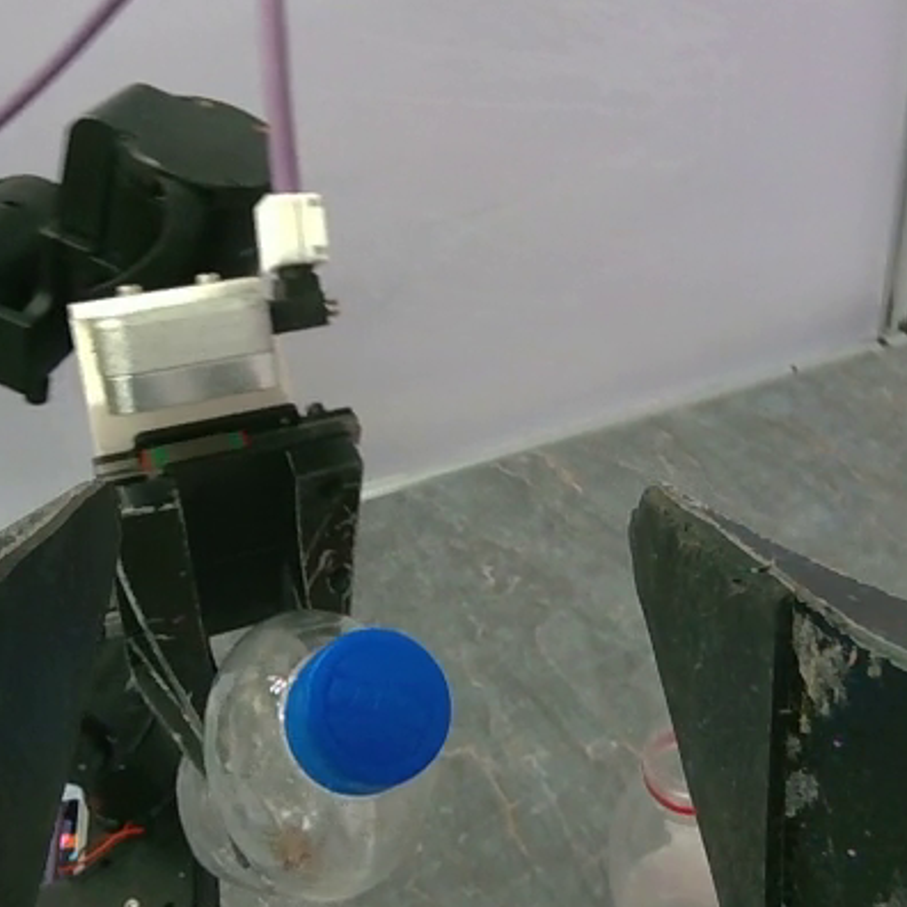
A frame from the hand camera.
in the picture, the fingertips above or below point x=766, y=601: above
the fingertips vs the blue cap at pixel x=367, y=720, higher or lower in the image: higher
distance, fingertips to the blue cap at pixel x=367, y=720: 5.0 cm
